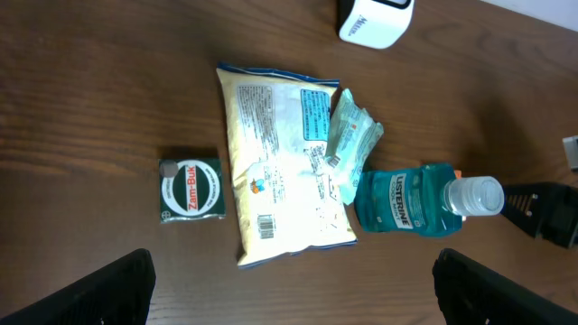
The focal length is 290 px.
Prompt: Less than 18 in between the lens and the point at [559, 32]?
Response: no

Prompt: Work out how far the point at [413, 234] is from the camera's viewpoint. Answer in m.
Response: About 0.407 m.

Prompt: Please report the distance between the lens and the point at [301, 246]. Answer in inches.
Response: Maybe 12.3 in.

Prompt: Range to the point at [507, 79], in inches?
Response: I'd estimate 21.1 in.

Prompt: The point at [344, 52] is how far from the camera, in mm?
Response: Roughly 415 mm from the viewpoint.

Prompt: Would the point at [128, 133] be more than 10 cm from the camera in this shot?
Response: yes

